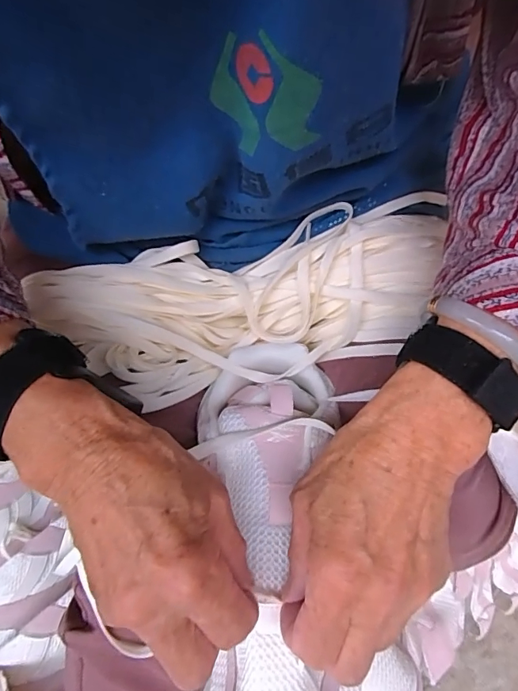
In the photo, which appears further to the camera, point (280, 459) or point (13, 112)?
point (280, 459)

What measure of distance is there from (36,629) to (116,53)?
1.550 feet

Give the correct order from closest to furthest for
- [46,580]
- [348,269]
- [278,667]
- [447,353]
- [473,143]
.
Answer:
[447,353] → [278,667] → [473,143] → [348,269] → [46,580]

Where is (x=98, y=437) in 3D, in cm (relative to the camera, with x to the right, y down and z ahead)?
(-7.2, 4.1, 20.0)

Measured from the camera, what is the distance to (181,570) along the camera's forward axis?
175 millimetres

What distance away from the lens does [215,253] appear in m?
0.338

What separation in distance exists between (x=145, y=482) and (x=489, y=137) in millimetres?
261

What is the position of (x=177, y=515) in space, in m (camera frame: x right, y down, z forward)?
(-0.035, 0.072, 0.189)

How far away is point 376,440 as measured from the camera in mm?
207

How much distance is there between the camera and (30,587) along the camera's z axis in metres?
0.453

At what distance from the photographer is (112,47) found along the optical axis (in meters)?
0.198

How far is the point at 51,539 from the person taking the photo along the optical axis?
1.538 feet

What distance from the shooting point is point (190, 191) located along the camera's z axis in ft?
0.901

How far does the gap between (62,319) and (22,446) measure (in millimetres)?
126

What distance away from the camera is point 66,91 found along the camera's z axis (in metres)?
0.206

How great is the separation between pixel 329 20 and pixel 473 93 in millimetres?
133

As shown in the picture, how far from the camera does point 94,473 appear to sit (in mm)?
195

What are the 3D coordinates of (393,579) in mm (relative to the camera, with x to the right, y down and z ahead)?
(57, 100, 190)

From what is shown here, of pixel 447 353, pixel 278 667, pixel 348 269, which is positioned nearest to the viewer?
pixel 447 353

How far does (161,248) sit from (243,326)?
8.6 cm

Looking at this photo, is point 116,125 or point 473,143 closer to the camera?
point 116,125

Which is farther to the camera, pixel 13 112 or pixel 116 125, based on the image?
pixel 116 125

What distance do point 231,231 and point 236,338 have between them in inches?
3.17
